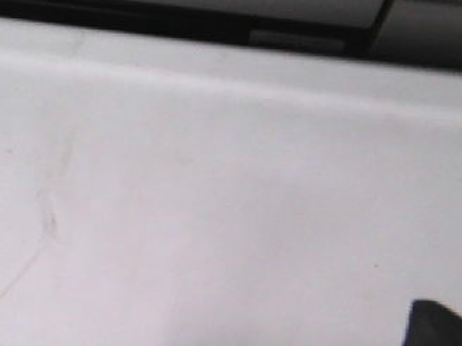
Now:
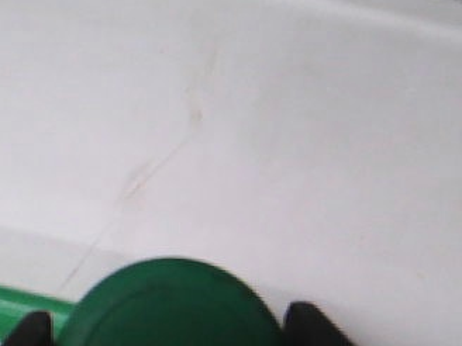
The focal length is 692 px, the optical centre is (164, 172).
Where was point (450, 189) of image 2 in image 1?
[348, 281]
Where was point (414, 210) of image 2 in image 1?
[309, 311]
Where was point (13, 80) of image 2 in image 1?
out of view
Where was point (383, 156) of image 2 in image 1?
[268, 250]
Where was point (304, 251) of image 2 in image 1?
out of view
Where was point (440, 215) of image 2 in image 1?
[339, 315]
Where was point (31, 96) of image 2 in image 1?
out of view
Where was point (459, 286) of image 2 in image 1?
out of view
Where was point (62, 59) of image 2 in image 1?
out of view
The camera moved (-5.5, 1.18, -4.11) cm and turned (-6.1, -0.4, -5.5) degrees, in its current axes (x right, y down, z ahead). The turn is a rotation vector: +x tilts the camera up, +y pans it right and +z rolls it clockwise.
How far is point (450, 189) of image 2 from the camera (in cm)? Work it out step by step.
In image 1: (348, 281)
Lens distortion: small
Without the rotation = (348, 281) rotated by (6.1, 0.4, 5.5) degrees = (343, 224)
Shift in x = 343 − 450 = -107 px
Pixels from centre = 343 − 164 = 179 px
Depth = (focal length × move right − pixels from centre × move ahead) ÷ shift = (692 × (-5.5) − 179 × (-4.11)) ÷ (-107) = (-3806 − (-735.69)) ÷ (-107) = -3070.31 ÷ (-107) = 28.7 cm
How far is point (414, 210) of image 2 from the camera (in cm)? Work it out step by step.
In image 1: (309, 311)
Lens distortion: small
Without the rotation = (309, 311) rotated by (6.1, 0.4, 5.5) degrees = (301, 249)
Shift in x = 301 − 414 = -113 px
Pixels from centre = 301 − 164 = 137 px
Depth = (focal length × move right − pixels from centre × move ahead) ÷ shift = (692 × (-5.5) − 137 × (-4.11)) ÷ (-113) = (-3806 − (-563.07)) ÷ (-113) = -3242.93 ÷ (-113) = 28.7 cm
